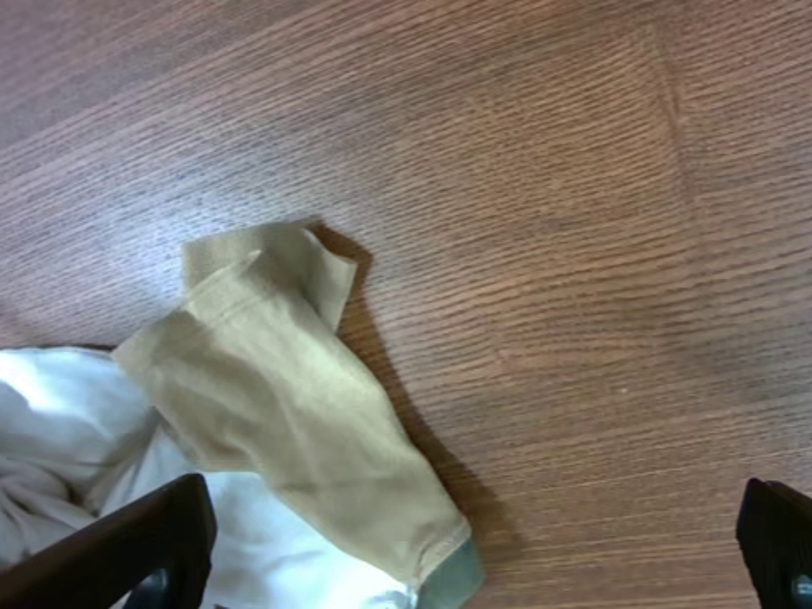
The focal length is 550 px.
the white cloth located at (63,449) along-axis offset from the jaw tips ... 4.6in.
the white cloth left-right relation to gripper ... Left.
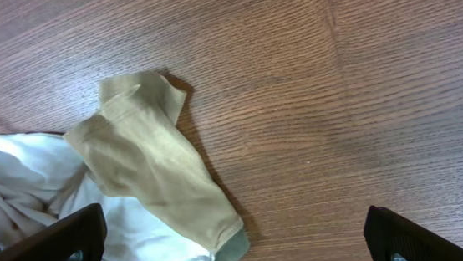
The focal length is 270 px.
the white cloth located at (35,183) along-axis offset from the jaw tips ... 4.6in.
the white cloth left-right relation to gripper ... Left.
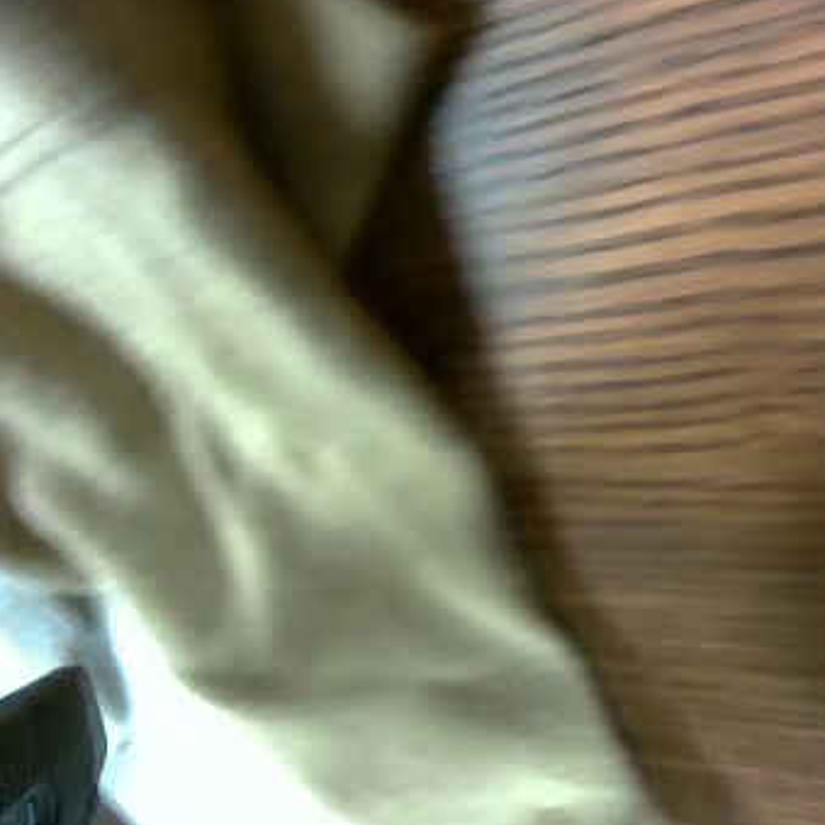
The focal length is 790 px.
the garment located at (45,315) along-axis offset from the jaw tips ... 0.8in.
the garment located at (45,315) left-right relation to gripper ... Left.
